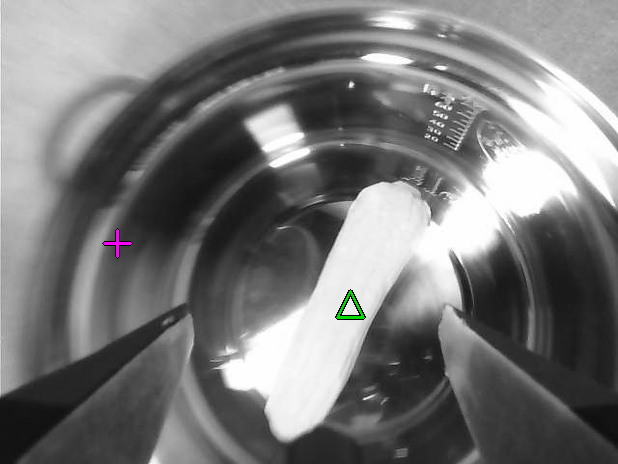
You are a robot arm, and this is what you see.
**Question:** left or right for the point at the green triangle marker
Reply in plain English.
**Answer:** With the gripper as reference, the point at the green triangle marker sits to the right.

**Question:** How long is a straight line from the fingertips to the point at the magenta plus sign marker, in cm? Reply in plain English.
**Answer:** The straight-line distance between the gripper tips and the point at the magenta plus sign marker is 10.4 cm.

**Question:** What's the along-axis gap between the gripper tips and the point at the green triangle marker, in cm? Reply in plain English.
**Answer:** For the fingertips to be even with the point at the green triangle marker, the arm must advance 5.9 cm.

